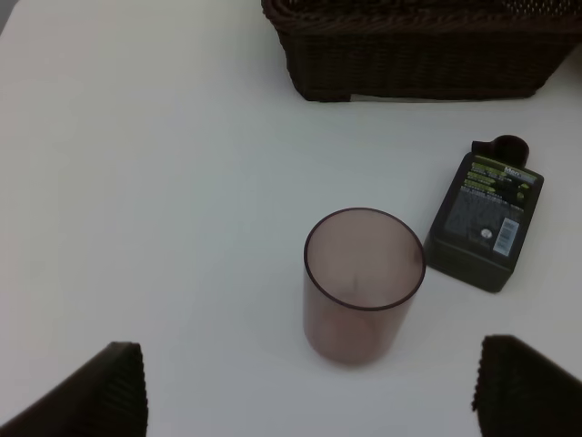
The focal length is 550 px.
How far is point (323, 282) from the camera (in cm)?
35.7
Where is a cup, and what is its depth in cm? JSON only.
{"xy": [364, 282], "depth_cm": 36.4}
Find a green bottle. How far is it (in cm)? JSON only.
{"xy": [486, 218], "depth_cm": 39.7}
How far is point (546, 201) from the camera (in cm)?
44.8
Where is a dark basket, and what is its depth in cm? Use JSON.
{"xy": [418, 65], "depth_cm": 46.6}
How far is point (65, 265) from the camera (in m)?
0.403
